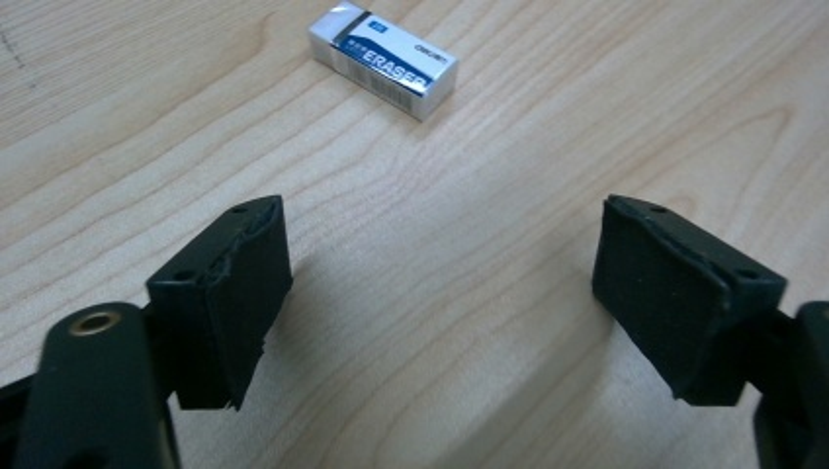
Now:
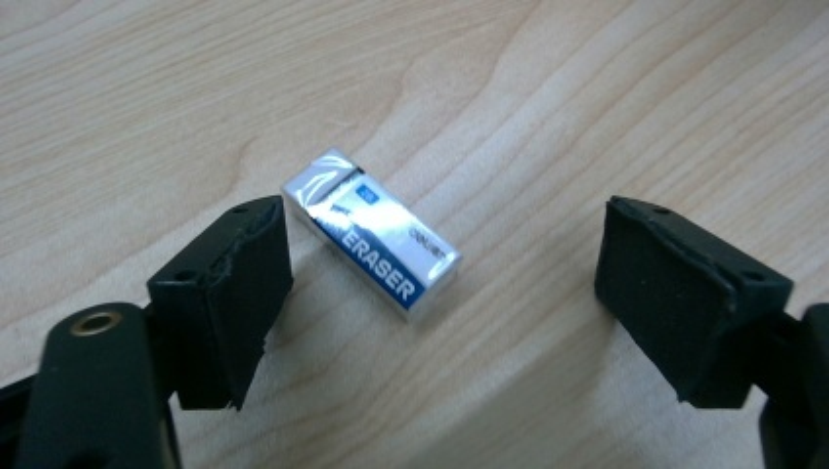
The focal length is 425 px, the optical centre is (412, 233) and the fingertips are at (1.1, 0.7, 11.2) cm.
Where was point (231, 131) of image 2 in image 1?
[251, 10]
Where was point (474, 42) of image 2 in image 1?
out of view
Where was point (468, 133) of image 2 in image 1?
out of view
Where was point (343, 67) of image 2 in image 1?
out of view
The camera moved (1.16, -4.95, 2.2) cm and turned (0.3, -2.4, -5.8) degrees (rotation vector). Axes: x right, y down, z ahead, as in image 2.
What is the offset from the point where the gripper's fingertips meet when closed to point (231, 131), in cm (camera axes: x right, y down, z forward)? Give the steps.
Match in image 1: (251, 10)
Lens distortion: small
With the camera's turn undone = (251, 10) rotated by (-0.3, 2.4, 5.8) degrees = (294, 2)
Disparity in y = 2 - 131 = -129 px
Pixels from centre = 2 - 233 = -231 px
Depth = (focal length * move down - pixels from centre * move ahead) / disparity = (425 * (-4.95) - (-231) * 2.2) / (-129) = (-2103.75 - (-508.2)) / (-129) = -1595.55 / (-129) = 12.4 cm
Right of the camera = (x - centre x) * depth / focal length = (231 - 412) * 12.4 / 425 = -5.3 cm
Down from the camera = (y - centre y) * depth / focal length = (131 - 233) * 12.4 / 425 = -3.0 cm
From the fingertips = (right, down, depth) - fingertips = (-5.3, -3.0, 12.4) - (1.1, 0.7, 11.2) = (-6.4, -3.7, 1.2) cm
If I closed now, would that point be between the fingertips? no
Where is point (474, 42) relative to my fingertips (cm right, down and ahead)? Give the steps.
Match in image 1: out of view, so can't triangulate
Depth by eye: about 13.6 cm
Right of the camera = (x - centre x) * depth / focal length = (474 - 412) * 13.6 / 425 = 2.0 cm
Down from the camera = (y - centre y) * depth / focal length = (42 - 233) * 13.6 / 425 = -6.1 cm
From the fingertips = (right, down, depth) - fingertips = (2.0, -6.1, 13.6) - (1.1, 0.7, 11.2) = (0.9, -6.8, 2.4) cm
If I closed now, would that point be between the fingertips? no
